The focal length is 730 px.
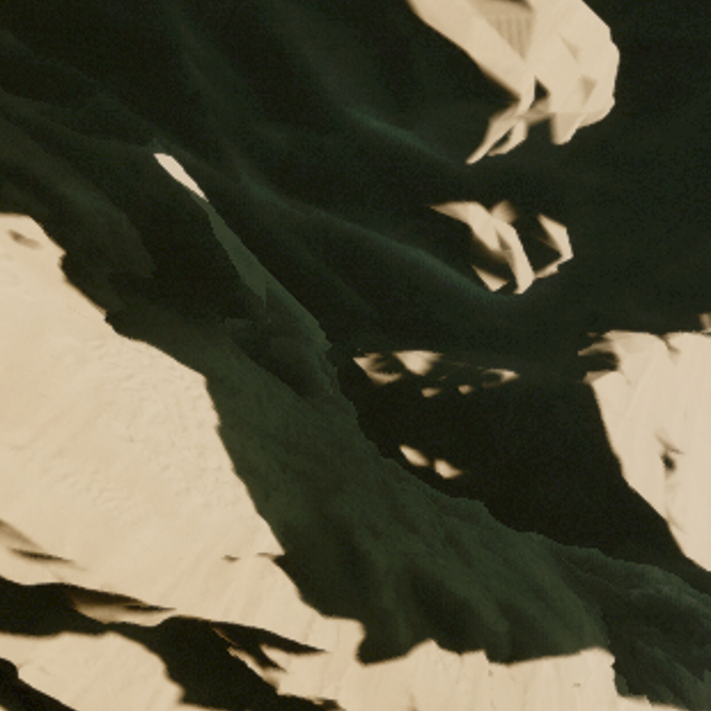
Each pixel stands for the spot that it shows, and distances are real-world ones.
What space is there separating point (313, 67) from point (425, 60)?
3.10m

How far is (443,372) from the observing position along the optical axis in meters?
17.2

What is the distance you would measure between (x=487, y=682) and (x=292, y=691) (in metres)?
5.22

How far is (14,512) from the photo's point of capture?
1153 centimetres

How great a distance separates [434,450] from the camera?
15.6 meters

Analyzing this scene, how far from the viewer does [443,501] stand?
23685 mm

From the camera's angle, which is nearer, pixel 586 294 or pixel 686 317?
pixel 686 317

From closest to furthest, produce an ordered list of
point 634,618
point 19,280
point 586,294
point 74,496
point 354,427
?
point 74,496, point 19,280, point 586,294, point 354,427, point 634,618

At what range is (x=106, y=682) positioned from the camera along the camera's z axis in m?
13.2

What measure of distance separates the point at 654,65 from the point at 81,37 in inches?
419

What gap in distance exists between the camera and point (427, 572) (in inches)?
702

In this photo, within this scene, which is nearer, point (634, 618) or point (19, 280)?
point (19, 280)

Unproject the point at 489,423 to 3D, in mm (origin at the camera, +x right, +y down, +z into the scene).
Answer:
(3032, 1482, 15840)

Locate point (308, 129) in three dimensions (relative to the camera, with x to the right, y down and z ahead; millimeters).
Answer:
(-827, -4525, 14909)

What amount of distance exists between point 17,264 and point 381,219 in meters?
7.13

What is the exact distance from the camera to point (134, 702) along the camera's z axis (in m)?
13.3

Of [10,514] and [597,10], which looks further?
[597,10]

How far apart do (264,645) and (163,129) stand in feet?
36.3

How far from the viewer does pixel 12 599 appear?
492 inches

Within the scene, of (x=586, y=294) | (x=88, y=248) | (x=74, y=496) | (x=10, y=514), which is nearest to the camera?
(x=10, y=514)

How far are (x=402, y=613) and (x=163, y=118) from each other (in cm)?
1196

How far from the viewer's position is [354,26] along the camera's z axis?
11737 millimetres

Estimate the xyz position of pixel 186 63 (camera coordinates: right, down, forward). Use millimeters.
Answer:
(-3386, -6129, 15943)
